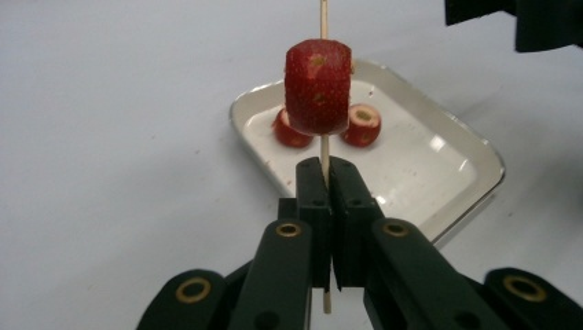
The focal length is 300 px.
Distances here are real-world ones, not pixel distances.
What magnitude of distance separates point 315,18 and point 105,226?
29.8 cm

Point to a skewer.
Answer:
(323, 17)

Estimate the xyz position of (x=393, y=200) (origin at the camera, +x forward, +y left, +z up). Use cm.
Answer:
(18.9, -6.5, -2.2)

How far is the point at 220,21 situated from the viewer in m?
0.307

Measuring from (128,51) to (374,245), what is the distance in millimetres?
272

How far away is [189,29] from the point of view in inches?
11.39

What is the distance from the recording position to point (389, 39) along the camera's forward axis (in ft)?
1.098

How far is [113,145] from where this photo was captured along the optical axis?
191 millimetres

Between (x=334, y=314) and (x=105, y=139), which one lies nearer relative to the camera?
(x=334, y=314)

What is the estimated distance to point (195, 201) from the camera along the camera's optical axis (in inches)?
6.83

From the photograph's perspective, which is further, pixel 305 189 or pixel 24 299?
pixel 24 299

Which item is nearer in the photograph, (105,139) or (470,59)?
(105,139)

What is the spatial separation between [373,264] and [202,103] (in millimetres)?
191

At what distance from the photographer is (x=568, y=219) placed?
0.661 feet

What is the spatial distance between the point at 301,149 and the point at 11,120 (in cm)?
19.1

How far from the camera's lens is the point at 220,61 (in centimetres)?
26.3

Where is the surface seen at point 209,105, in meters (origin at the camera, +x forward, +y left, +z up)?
(0.226, 0.062, 0.046)

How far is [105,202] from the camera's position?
16.5 cm
